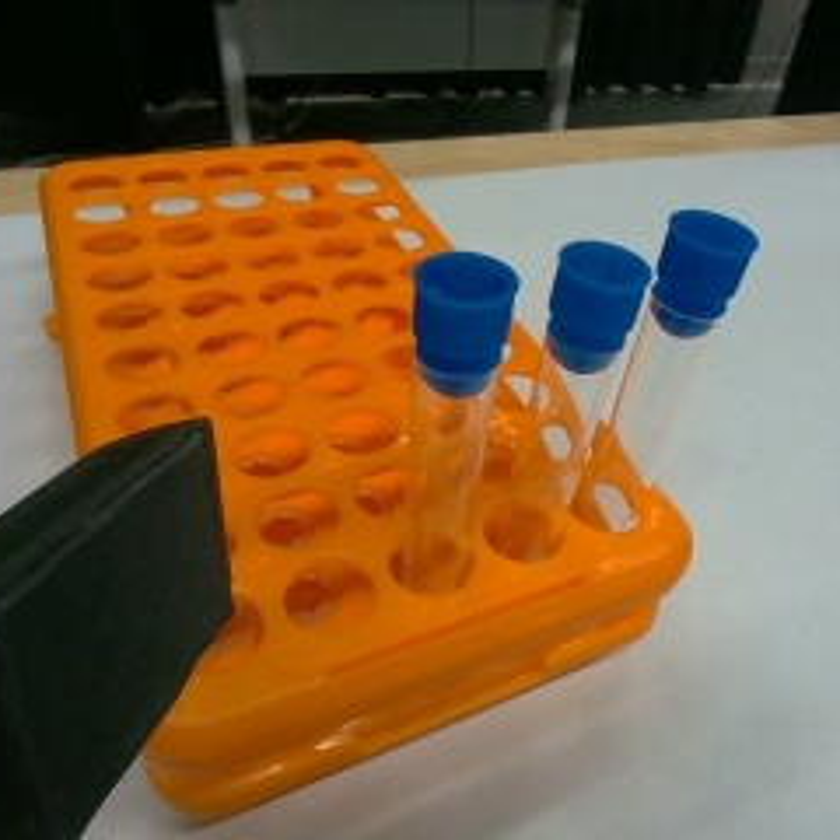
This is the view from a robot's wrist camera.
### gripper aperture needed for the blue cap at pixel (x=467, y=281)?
Maybe 14 mm.

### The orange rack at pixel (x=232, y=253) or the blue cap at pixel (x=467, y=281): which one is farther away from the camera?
The orange rack is more distant.

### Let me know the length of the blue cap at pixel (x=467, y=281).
22 mm, roughly.

